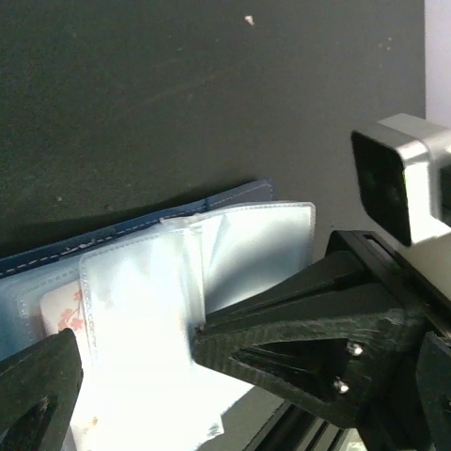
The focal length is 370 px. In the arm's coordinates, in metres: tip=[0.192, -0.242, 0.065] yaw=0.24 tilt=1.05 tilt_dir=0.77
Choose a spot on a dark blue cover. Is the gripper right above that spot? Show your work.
Dark blue cover: pixel (257, 192)
Spot straight below the gripper: (136, 328)
Error right in the image ≈ 0.087 m
Error up in the image ≈ 0.053 m
Image right, in the arm's axes = (cos(yaw), sin(yaw)) = (cos(0.24), sin(0.24)) = (0.971, 0.238)
Image up, in the arm's axes = (-sin(yaw), cos(yaw)) = (-0.238, 0.971)
Move = error right · image right + error up · image up = 0.087 · (0.971, 0.238) + 0.053 · (-0.238, 0.971) = (0.072, 0.072) m
New position = tip + move = (0.192, -0.242) + (0.072, 0.072) = (0.264, -0.170) m
Length of the move = √(0.072² + 0.072²) = 0.102 m
Lined up (within 0.02 m)? 0.102 ≥ 0.02, so no
